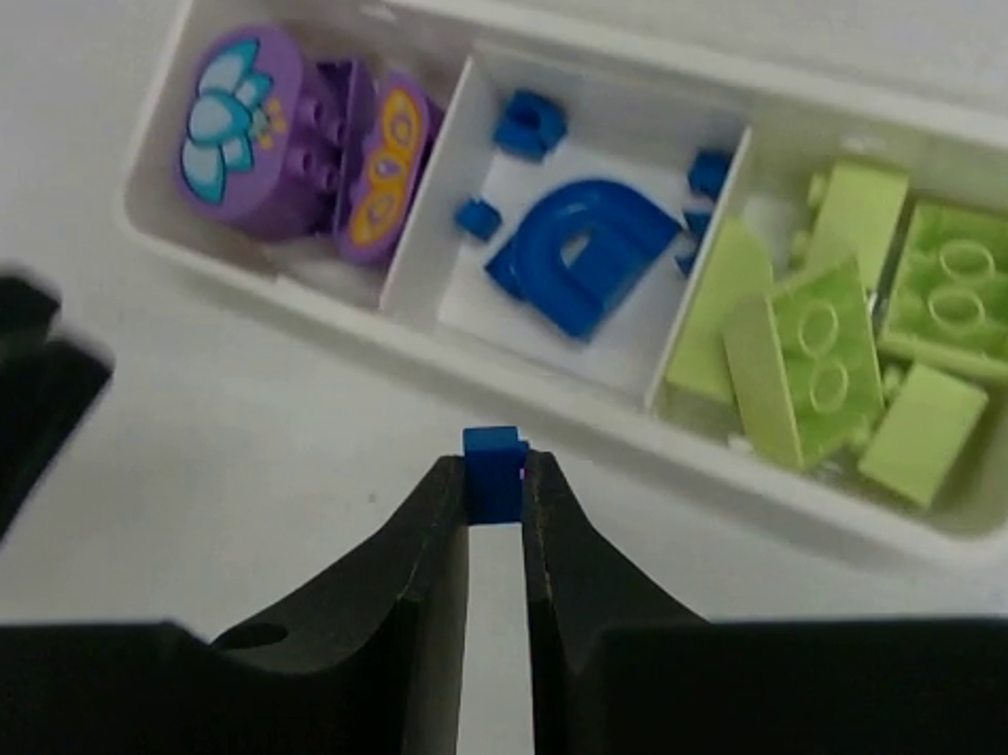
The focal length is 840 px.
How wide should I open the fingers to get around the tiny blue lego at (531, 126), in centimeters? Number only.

1.9

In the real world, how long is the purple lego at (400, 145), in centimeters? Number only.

5.7

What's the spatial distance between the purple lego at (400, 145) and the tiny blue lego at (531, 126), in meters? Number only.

0.044

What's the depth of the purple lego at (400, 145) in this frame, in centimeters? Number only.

26.0

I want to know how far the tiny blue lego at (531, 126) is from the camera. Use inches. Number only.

10.7

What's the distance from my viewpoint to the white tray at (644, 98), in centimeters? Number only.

23.5

